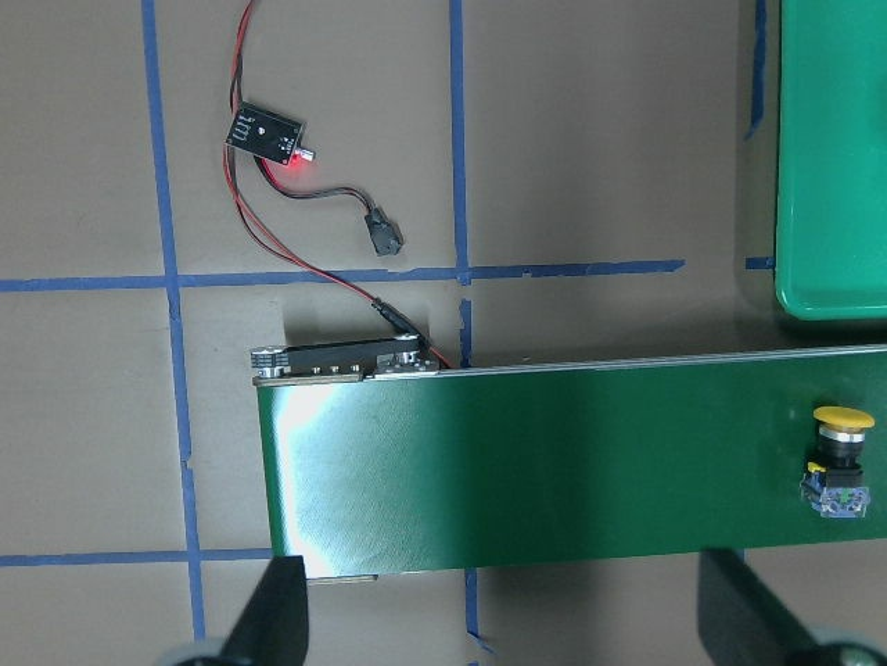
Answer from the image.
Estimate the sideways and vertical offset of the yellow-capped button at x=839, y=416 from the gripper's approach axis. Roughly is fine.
0.28 m right / 0.04 m down.
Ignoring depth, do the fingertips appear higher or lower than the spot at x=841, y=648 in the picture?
Higher.
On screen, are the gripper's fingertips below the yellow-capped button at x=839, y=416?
Yes.
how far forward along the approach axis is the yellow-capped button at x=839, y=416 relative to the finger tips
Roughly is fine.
0.32 m.
